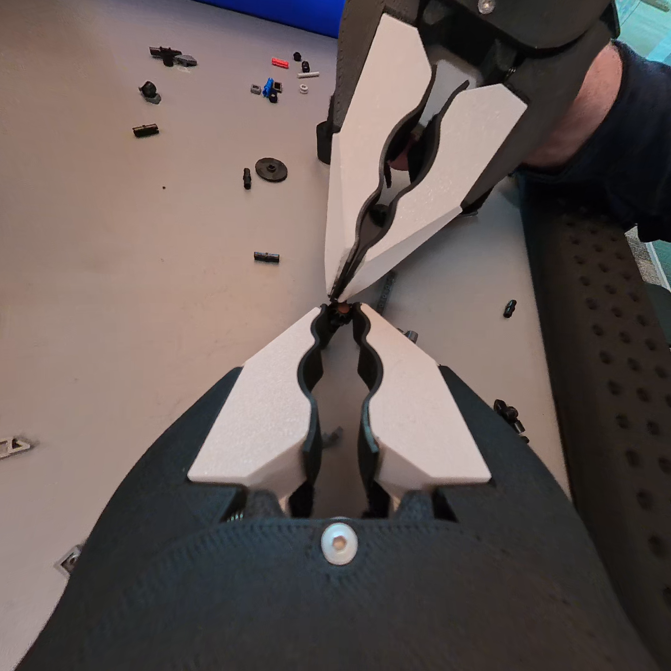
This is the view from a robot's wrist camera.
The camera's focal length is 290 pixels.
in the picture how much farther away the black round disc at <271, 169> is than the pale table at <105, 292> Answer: about 61 mm
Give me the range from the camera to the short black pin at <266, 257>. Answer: about 191 mm
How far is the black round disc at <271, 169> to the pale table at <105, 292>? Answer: about 142 mm
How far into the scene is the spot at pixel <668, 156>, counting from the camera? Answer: about 222 mm
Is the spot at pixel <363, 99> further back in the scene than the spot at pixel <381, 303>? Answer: no
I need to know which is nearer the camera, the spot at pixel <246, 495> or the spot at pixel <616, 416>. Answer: the spot at pixel <246, 495>
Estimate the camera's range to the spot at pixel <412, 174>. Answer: about 150 mm
